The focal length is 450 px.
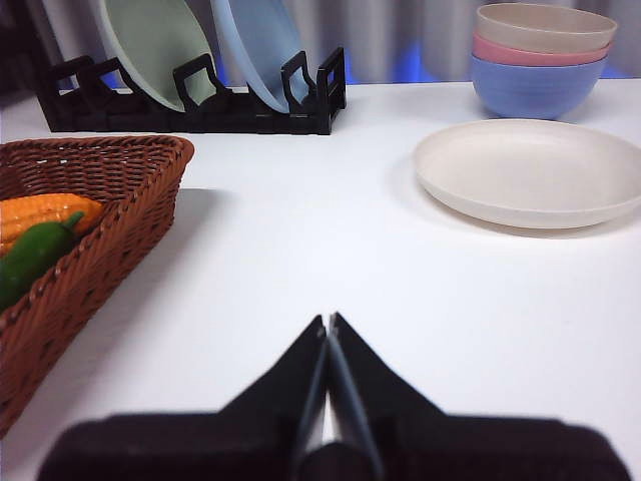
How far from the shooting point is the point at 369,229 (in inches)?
14.60

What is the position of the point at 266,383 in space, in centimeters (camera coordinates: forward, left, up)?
(8.9, 1.2, -2.8)

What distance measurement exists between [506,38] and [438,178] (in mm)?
178

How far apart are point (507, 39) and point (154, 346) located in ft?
1.450

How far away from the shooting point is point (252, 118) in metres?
0.567

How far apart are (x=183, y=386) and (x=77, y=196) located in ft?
0.585

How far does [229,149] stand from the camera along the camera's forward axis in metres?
0.538

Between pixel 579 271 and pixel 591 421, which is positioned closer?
pixel 591 421

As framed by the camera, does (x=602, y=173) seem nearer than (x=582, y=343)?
No

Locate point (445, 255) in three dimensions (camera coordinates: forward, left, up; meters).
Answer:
(0.335, -0.087, -0.012)

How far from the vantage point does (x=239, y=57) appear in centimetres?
49.1

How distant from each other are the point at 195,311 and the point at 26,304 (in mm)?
105

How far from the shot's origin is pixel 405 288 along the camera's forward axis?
1.005 feet

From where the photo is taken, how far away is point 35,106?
2.448ft

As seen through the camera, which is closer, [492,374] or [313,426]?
[313,426]

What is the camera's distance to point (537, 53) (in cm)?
46.0

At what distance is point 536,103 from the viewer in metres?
0.497

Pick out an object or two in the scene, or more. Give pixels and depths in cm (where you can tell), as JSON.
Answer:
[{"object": "corn", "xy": [40, 213], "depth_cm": 31.6}, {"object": "basket", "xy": [90, 231]}, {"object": "green cucumber", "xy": [36, 255], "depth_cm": 28.2}]
